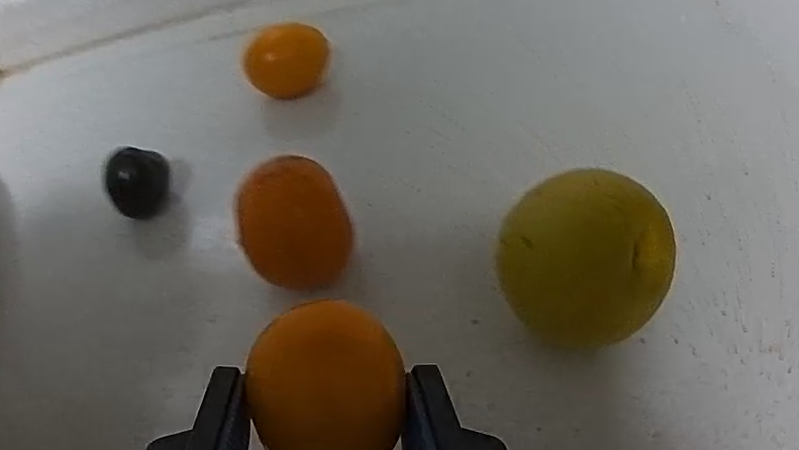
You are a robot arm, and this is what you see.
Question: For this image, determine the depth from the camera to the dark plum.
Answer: Close to 21.9 cm.

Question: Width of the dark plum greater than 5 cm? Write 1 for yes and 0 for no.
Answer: 0

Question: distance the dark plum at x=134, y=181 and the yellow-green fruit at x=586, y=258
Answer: Roughly 15.5 cm in a straight line.

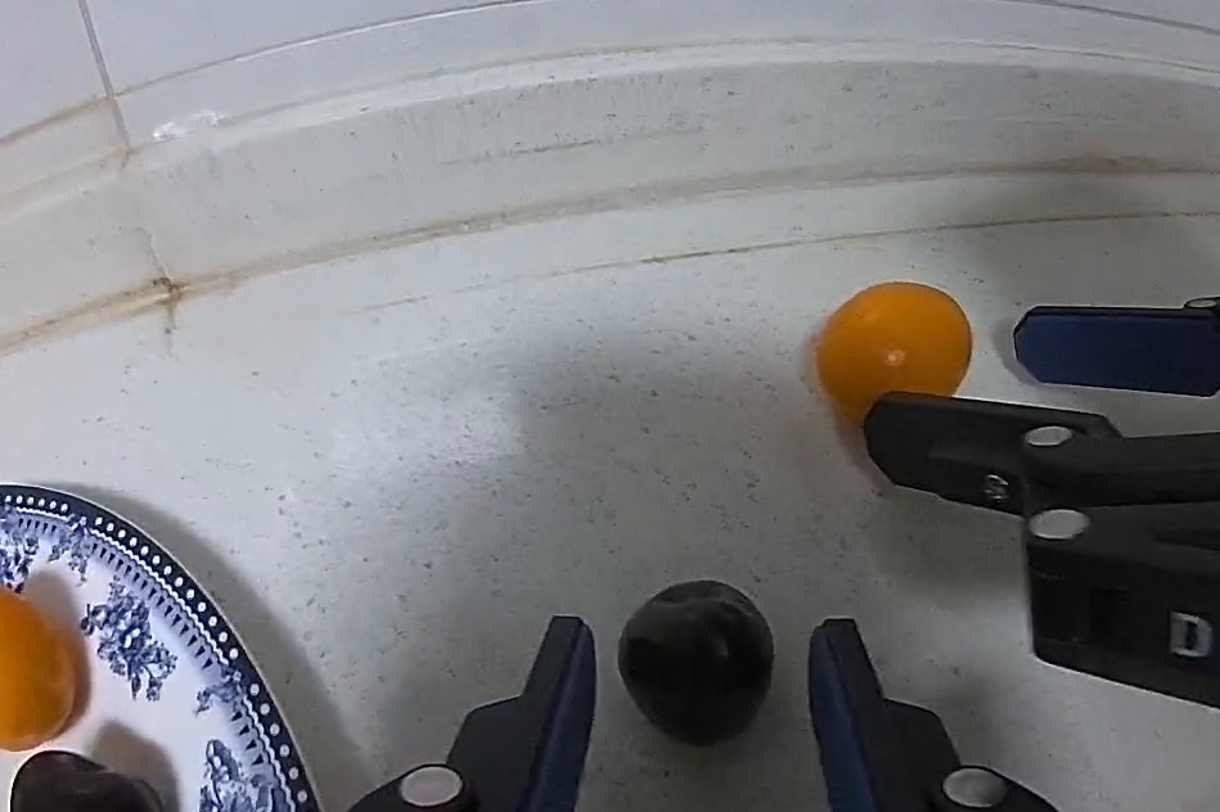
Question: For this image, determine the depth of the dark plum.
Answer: Close to 11.6 cm.

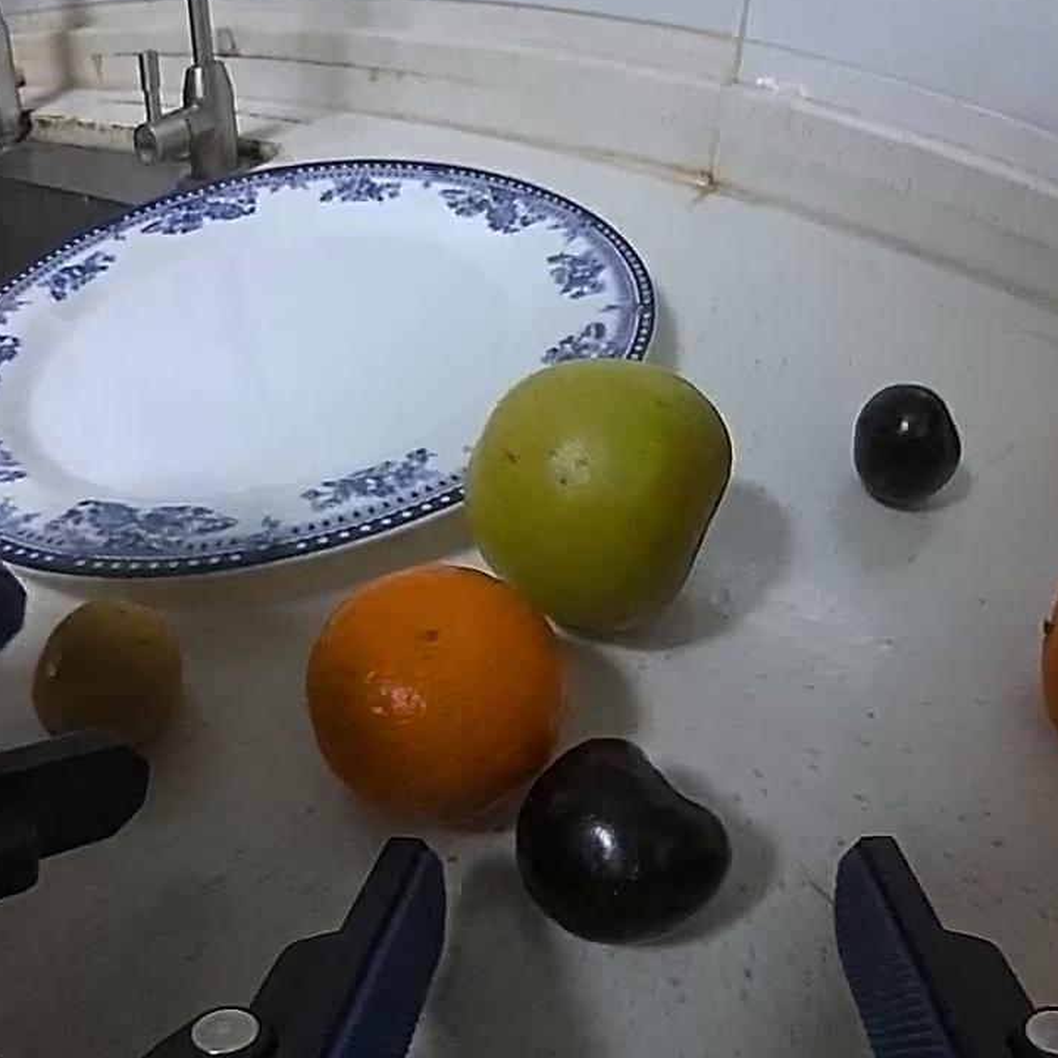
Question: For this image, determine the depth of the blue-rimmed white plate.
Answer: Close to 25.0 cm.

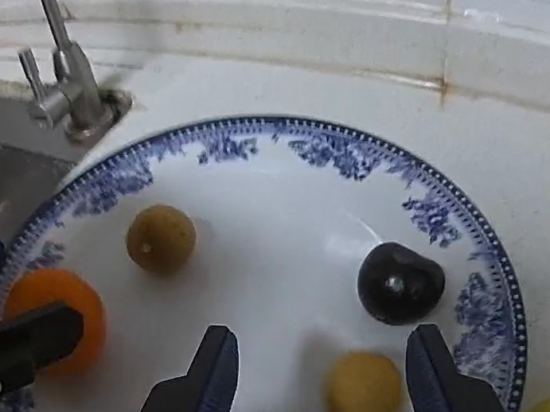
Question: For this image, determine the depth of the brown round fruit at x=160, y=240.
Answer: Close to 18.4 cm.

